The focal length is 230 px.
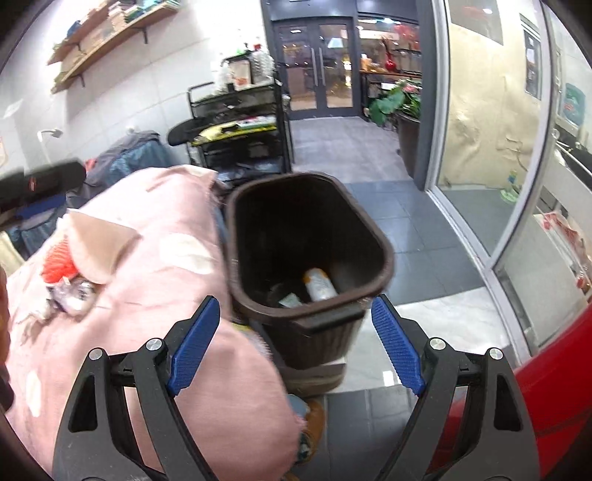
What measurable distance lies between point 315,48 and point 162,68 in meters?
3.360

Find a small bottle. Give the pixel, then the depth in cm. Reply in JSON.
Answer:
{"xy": [319, 285], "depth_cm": 53.9}

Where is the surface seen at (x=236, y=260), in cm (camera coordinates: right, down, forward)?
(-7.8, 2.7, 28.7)

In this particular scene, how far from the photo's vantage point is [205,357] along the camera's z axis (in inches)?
5.87

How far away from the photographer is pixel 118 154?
2.670ft

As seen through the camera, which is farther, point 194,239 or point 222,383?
point 194,239

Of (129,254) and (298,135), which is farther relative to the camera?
(298,135)

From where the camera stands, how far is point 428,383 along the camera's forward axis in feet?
0.173

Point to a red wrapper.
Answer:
[57,265]

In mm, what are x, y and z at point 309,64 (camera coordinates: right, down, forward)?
(231, -3156, 3230)

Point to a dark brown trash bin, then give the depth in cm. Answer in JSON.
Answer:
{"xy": [381, 255], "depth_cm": 28.5}

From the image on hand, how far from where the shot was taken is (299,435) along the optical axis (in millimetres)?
155

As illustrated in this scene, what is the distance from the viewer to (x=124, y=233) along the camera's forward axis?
0.239m

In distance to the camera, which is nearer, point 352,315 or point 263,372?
point 263,372

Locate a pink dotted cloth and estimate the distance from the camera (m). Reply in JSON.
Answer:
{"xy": [155, 296], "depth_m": 0.175}

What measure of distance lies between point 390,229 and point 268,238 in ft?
3.083

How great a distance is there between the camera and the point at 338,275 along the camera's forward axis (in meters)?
0.517

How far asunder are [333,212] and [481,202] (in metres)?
1.510

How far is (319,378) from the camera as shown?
0.516 meters

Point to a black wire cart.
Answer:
(241, 136)

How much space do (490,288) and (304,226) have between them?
3.309 ft

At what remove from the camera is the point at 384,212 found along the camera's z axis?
4.468 ft
